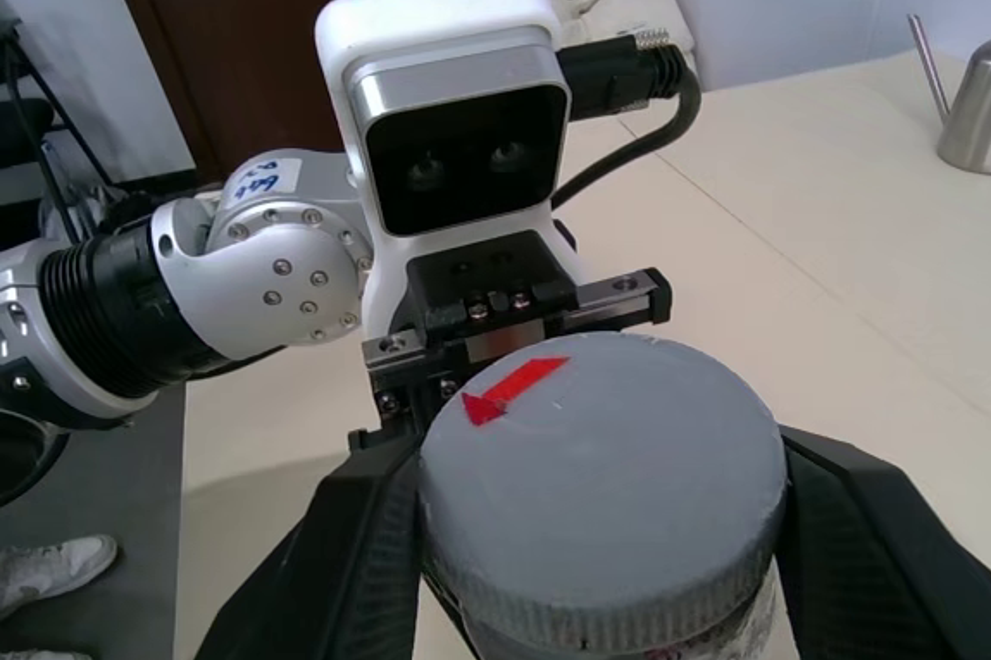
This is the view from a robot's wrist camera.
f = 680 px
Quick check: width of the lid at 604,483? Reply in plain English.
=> The real-world width of the lid at 604,483 is close to 4.6 centimeters.
